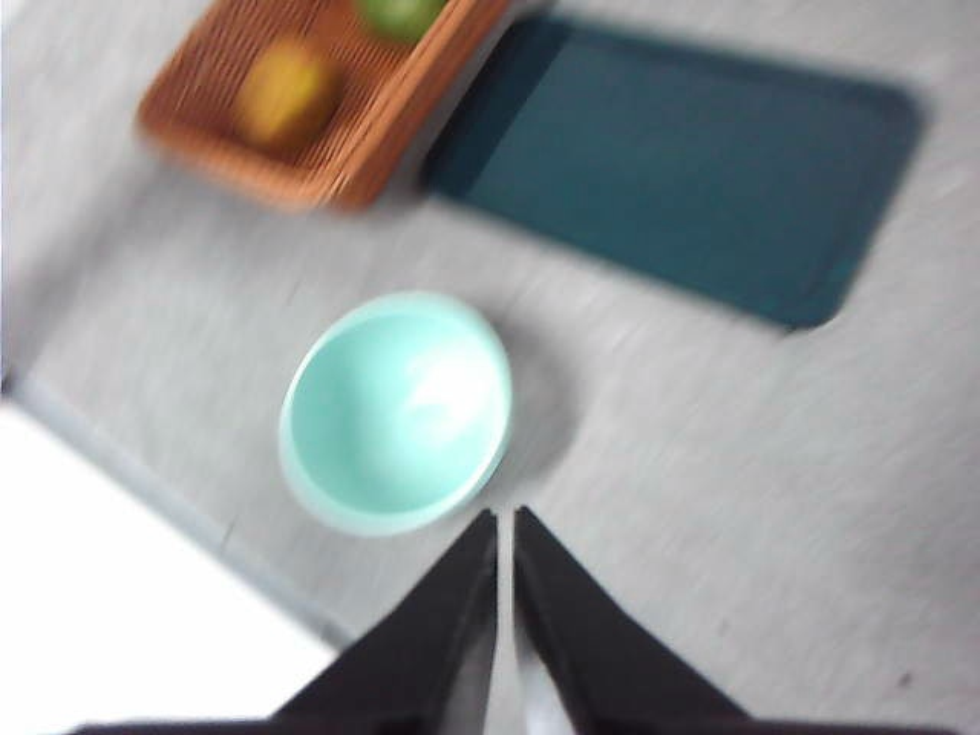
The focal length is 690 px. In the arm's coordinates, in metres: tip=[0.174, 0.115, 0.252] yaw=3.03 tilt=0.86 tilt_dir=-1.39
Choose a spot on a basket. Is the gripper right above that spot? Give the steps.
Basket: pixel (395, 83)
Spot straight below the gripper: (655, 632)
Error right in the image ≈ -0.116 m
Error up in the image ≈ 0.300 m
Image right, in the arm's axes = (cos(yaw), sin(yaw)) = (cos(3.03), sin(3.03)) = (-0.994, 0.111)
Image up, in the arm's axes = (-sin(yaw), cos(yaw)) = (-0.111, -0.994)
Move = error right × image right + error up × image up = -0.116 × (-0.994, 0.111) + 0.300 × (-0.111, -0.994) = (0.082, -0.311) m
Target = tip + move = (0.174, 0.115) + (0.082, -0.311) = (0.256, -0.196) m
Distance to move = √(0.082² + (-0.311)²) = 0.322 m
Lined up (within 0.02 m)? 0.322 ≥ 0.02, so no
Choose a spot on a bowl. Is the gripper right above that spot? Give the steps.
Bowl: pixel (395, 406)
Spot straight below the gripper: (655, 632)
Error right in the image ≈ -0.138 m
Error up in the image ≈ 0.125 m
Image right, in the arm's axes = (cos(yaw), sin(yaw)) = (cos(3.03), sin(3.03)) = (-0.994, 0.111)
Image up, in the arm's axes = (-sin(yaw), cos(yaw)) = (-0.111, -0.994)
Move = error right × image right + error up × image up = -0.138 × (-0.994, 0.111) + 0.125 × (-0.111, -0.994) = (0.123, -0.140) m
Target = tip + move = (0.174, 0.115) + (0.123, -0.140) = (0.297, -0.025) m
Distance to move = √(0.123² + (-0.140)²) = 0.186 m
Lined up (within 0.02 m)? 0.186 ≥ 0.02, so no
